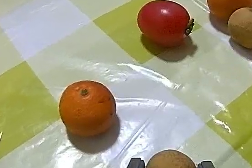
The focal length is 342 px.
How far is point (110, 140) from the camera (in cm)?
18.1
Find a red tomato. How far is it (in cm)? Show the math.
Pixel: (165, 23)
Endpoints: (139, 10), (188, 34)
Apparent size = √((188 − 139)² + (34 − 10)²) = 55 px
True size ≈ 3.5 cm
Depth = focal length × true size ÷ apparent size = 342 × 3.5 ÷ 55 = 21.8 cm
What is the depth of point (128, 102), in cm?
19.6
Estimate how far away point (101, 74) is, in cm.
20.8
